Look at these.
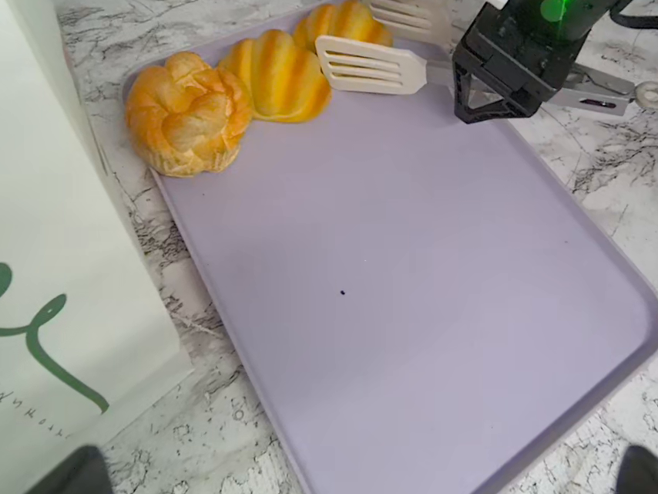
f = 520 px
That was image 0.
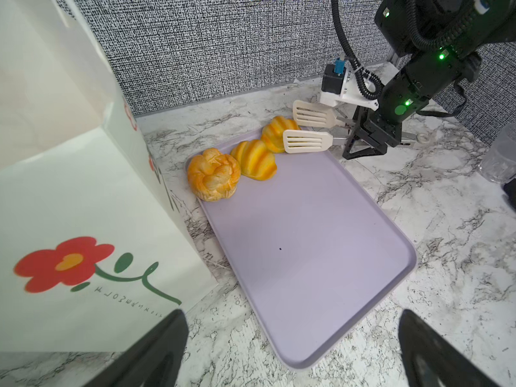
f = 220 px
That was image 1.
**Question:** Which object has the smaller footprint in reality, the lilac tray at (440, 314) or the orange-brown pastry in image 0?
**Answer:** orange-brown pastry

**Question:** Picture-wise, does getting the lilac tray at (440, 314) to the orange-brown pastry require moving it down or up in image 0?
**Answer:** up

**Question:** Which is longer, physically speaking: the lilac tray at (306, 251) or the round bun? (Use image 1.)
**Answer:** lilac tray

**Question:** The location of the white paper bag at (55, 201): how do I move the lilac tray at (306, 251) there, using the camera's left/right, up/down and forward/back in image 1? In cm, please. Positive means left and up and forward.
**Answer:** +13.1, +7.9, -24.9

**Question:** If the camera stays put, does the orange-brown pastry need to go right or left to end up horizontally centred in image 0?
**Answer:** right

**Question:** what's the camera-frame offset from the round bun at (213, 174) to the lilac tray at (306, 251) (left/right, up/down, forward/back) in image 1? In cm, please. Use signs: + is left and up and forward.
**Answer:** -15.0, -11.5, -0.4

